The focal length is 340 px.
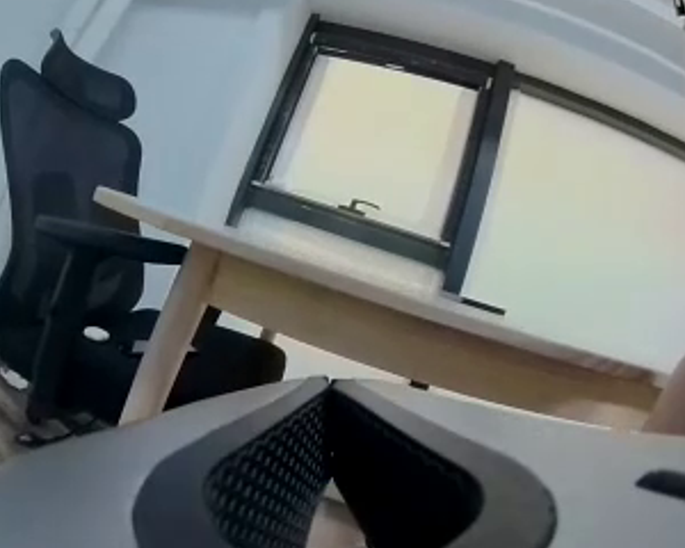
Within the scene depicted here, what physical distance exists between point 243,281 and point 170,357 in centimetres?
12.9

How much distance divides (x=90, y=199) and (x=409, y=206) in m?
1.129

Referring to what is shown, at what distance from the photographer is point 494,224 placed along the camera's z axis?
136.4 cm

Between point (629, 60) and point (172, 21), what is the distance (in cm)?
191.1

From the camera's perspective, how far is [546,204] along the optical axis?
52.91 inches

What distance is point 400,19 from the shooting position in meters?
1.189

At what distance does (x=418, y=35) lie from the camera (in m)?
1.257

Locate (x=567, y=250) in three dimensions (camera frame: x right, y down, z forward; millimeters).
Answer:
(965, -73, 1341)

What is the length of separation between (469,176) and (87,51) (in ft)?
5.134

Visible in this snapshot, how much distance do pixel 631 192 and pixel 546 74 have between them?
0.684m

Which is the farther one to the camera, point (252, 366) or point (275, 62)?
point (275, 62)

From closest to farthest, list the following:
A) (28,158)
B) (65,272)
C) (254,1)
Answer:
(65,272) → (28,158) → (254,1)

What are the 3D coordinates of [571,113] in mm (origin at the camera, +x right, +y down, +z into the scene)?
(1086, -708, 1322)

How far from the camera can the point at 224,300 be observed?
0.386 m

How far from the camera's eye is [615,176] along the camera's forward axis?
4.307 ft

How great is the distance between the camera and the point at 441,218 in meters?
1.371

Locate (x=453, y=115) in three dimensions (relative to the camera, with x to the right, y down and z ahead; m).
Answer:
(0.491, -0.678, 1.356)

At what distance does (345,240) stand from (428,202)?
379 millimetres

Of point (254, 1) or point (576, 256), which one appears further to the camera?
point (576, 256)

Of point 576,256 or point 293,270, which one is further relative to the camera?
point 576,256

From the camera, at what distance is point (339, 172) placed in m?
1.409

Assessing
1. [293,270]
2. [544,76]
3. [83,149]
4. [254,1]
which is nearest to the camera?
[293,270]

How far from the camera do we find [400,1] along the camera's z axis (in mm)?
1076
